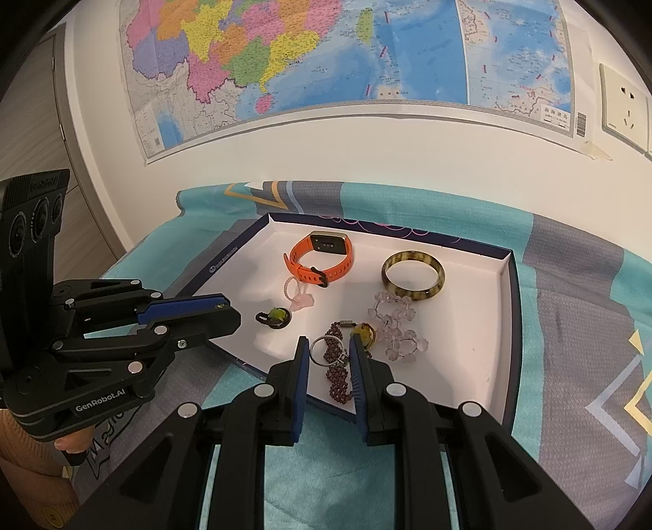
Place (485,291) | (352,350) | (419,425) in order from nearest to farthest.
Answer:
(419,425) < (352,350) < (485,291)

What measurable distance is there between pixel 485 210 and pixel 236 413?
0.304 meters

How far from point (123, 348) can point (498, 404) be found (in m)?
0.215

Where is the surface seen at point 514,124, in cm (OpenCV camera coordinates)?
(20.2, -17.1, 17.2)

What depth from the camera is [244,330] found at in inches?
8.57

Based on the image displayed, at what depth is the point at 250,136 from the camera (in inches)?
13.56

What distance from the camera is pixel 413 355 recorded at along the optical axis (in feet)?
0.563

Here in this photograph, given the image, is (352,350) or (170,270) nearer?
(352,350)

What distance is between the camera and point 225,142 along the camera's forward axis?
0.374m

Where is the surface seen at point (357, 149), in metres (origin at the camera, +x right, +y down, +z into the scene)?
(0.038, -0.172, 0.290)

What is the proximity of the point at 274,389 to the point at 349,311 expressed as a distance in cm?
14.0

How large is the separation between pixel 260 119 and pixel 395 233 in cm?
27.1

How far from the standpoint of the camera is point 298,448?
0.137 m

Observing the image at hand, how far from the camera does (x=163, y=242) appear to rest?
1.302 feet

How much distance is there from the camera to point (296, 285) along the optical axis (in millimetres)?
249

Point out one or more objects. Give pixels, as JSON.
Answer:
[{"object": "purple bracelet", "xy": [338, 379]}, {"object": "wooden cabinet", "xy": [36, 122]}, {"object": "silver ring", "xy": [326, 351]}]

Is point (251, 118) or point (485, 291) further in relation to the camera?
point (251, 118)

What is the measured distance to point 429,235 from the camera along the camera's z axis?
9.17 inches
